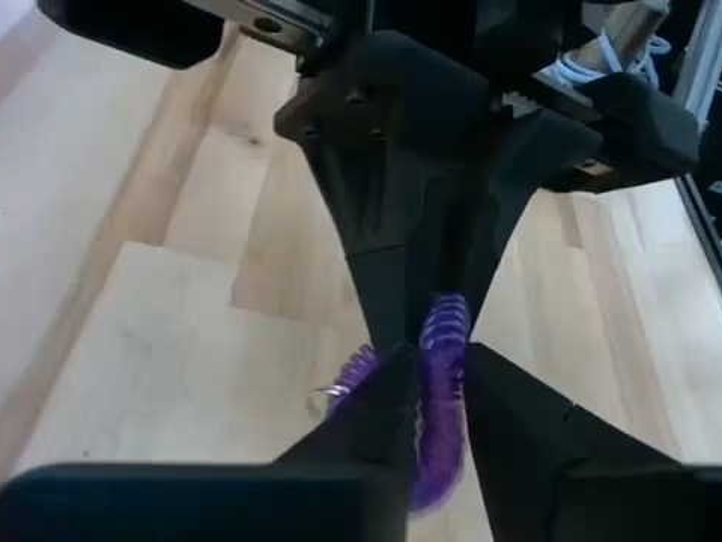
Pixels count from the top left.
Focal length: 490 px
(1) Of pixel 238,190 and pixel 355,79, which lies nearer to the camera?
Solution: Pixel 355,79.
(2) Which sits closer to the camera, pixel 634,447 or pixel 707,345, in this frame?
Solution: Pixel 634,447.
(3) Is pixel 403,399 more than 4.8 cm from where the picture was taken? Yes or no?
Solution: Yes.
(4) Report the depth value at pixel 405,241.
Solution: 11.7 cm.
